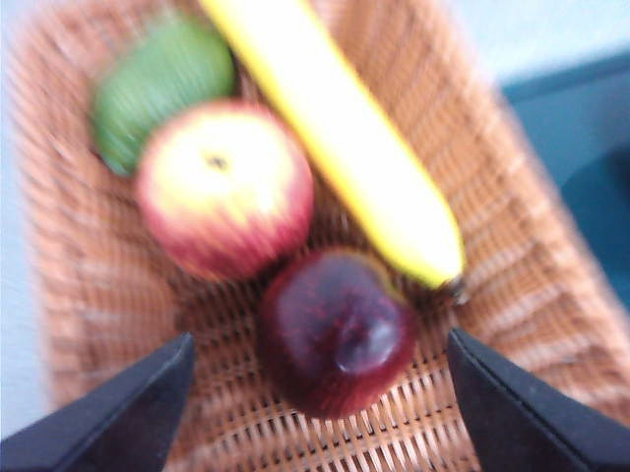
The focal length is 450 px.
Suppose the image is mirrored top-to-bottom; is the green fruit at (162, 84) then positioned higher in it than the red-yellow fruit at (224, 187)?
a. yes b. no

b

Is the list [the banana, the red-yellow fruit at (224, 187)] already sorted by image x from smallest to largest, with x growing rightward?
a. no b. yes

a

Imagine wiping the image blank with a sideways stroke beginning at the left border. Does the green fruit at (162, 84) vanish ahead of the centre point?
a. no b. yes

b

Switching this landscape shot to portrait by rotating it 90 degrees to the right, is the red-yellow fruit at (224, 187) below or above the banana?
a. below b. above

b

